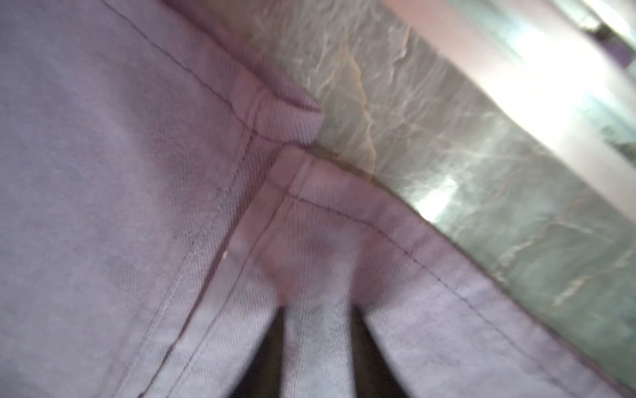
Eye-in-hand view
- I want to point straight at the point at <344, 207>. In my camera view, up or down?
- up
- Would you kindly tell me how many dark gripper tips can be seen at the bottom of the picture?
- Two tips
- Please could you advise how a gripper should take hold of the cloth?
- Pinch the hemmed edge gently
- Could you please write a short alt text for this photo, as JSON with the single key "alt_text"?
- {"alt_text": "Close-up of stitched purple fabric lying on a shiny, marbled surface, with two dark gripper tips at the bottom edge"}
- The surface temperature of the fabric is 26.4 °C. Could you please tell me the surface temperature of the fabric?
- 26.4 °C
